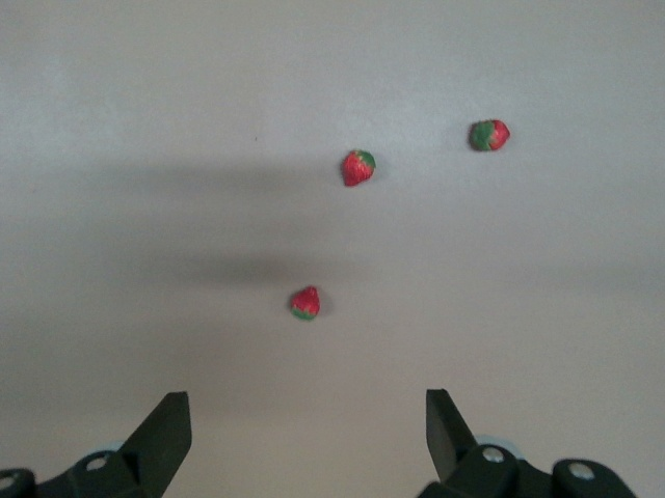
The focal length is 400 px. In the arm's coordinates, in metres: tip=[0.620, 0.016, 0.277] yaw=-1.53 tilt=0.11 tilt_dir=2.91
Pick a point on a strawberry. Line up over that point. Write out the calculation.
Strawberry: at (358, 165)
Spot straight below the gripper: (330, 247)
Error right in the picture ≈ 0.030 m
Error up in the picture ≈ 0.088 m
Picture right, in the arm's axes = (cos(yaw), sin(yaw)) = (cos(-1.53), sin(-1.53)) = (0.041, -0.999)
Picture up, in the arm's axes = (-sin(yaw), cos(yaw)) = (0.999, 0.041)
Move = error right * picture right + error up * picture up = 0.030 * (0.041, -0.999) + 0.088 * (0.999, 0.041) = (0.089, -0.026) m
New position = tip + move = (0.620, 0.016) + (0.089, -0.026) = (0.709, -0.010) m
Length of the move = sqrt(0.089^2 + (-0.026)^2) = 0.093 m
Lined up before the move (within 0.02 m)? 0.093 >= 0.02, so no
